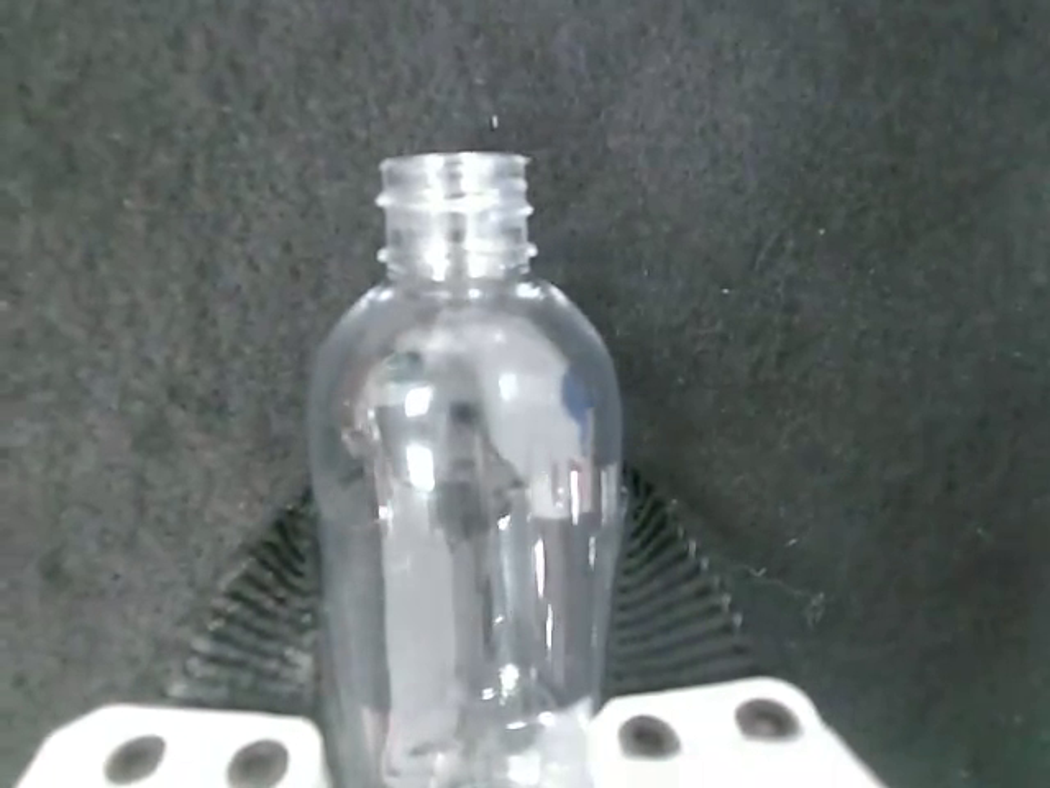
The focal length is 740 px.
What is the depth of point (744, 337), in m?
0.12
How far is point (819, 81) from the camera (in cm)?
11.6
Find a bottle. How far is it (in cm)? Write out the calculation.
Location: (465, 394)
Edge pixels: (312, 470), (619, 470)
Span in pixels = 619 - 312 = 307 px
Actual span ~ 5.4 cm
Depth = focal length * actual span / span in pixels = 740 * 5.4 / 307 = 13.0 cm
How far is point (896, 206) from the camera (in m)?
0.12
